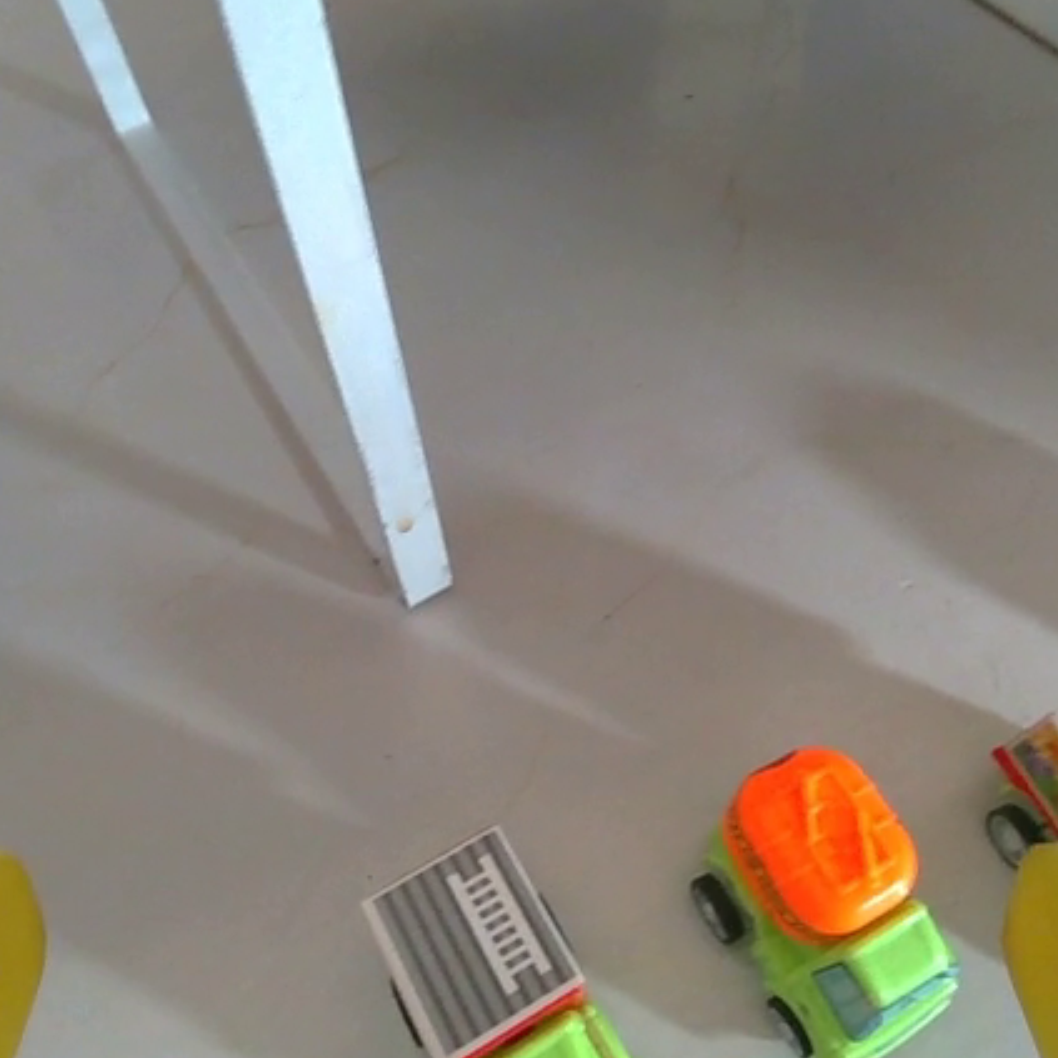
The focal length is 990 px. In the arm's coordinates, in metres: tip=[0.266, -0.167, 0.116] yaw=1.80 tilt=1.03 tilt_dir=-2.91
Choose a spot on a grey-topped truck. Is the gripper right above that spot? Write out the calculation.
Grey-topped truck: pixel (503, 989)
Spot straight below the gripper: (526, 1005)
Gap right in the picture: about -0.004 m
Gap up in the picture: about 0.002 m
Picture right, in the arm's axes = (cos(yaw), sin(yaw)) = (cos(1.80), sin(1.80)) = (-0.227, 0.974)
Picture up, in the arm's axes = (-sin(yaw), cos(yaw)) = (-0.974, -0.227)
Move = gap right * picture right + gap up * picture up = -0.004 * (-0.227, 0.974) + 0.002 * (-0.974, -0.227) = (-0.001, -0.004) m
Goal = tip + move = (0.266, -0.167) + (-0.001, -0.004) = (0.265, -0.171) m
Distance to move = sqrt((-0.001)^2 + (-0.004)^2) = 0.004 m
Lined up (within 0.02 m)? 0.004 < 0.02, so yes
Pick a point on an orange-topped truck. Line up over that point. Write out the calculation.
Orange-topped truck: pixel (829, 896)
Spot straight below the gripper: (526, 1005)
Gap right in the picture: about 0.049 m
Gap up in the picture: about 0.015 m
Picture right, in the arm's axes = (cos(yaw), sin(yaw)) = (cos(1.80), sin(1.80)) = (-0.227, 0.974)
Picture up, in the arm's axes = (-sin(yaw), cos(yaw)) = (-0.974, -0.227)
Move = gap right * picture right + gap up * picture up = 0.049 * (-0.227, 0.974) + 0.015 * (-0.974, -0.227) = (-0.026, 0.044) m
Goal = tip + move = (0.266, -0.167) + (-0.026, 0.044) = (0.240, -0.123) m
Distance to move = sqrt((-0.026)^2 + 0.044^2) = 0.051 m
Lined up to begin with (within 0.02 m)? 0.051 >= 0.02, so no
